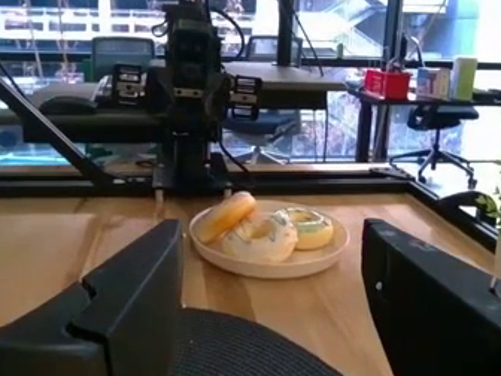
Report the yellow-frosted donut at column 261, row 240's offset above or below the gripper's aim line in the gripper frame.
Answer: Should be 21.6 cm down.
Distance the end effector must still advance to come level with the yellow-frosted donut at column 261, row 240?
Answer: Close to 36.4 cm.
